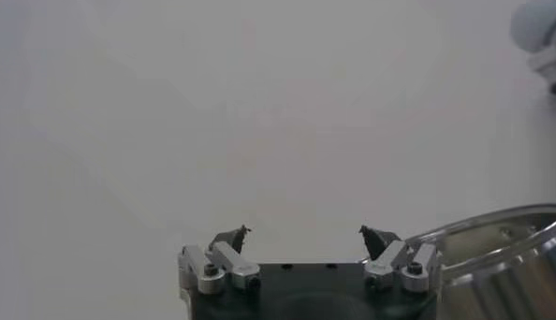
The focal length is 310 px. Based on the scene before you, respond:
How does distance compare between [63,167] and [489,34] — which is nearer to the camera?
[63,167]

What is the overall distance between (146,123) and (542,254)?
28.49 inches

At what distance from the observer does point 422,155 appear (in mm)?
822

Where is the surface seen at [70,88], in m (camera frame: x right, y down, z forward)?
(-0.467, -0.161, 0.705)

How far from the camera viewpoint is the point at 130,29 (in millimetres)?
758

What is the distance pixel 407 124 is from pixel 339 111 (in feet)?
0.659

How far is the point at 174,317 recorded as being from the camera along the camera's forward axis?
63.5 centimetres

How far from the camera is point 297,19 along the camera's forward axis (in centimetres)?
84.7

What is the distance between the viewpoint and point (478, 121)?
0.895 m

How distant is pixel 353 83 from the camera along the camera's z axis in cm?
83.5

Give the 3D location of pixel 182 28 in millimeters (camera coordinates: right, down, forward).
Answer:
(-239, -331, 782)

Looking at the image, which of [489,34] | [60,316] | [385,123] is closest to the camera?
[60,316]

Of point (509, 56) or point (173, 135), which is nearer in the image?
point (173, 135)

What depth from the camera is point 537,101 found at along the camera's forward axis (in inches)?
37.91

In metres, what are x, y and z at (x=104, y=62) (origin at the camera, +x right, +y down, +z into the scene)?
(-0.405, -0.228, 0.729)

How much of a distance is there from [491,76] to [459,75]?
0.126 meters

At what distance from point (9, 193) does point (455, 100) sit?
1133 mm

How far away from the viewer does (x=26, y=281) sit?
616 millimetres

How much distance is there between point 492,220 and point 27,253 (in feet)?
2.816

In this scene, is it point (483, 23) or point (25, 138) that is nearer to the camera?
point (25, 138)

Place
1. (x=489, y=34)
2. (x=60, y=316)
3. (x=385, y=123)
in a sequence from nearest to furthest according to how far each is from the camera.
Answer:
1. (x=60, y=316)
2. (x=385, y=123)
3. (x=489, y=34)

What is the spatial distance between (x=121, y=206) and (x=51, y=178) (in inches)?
6.04

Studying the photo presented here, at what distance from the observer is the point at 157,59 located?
754mm
